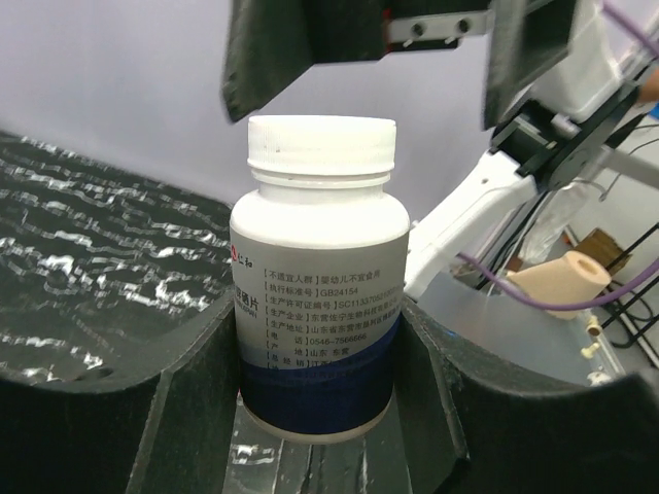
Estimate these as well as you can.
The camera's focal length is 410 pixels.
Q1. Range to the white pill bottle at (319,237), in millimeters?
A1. Approximately 94 mm

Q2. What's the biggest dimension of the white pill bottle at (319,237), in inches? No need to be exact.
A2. Approximately 3 in

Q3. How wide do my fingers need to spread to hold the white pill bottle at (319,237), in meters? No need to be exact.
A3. Approximately 0.05 m

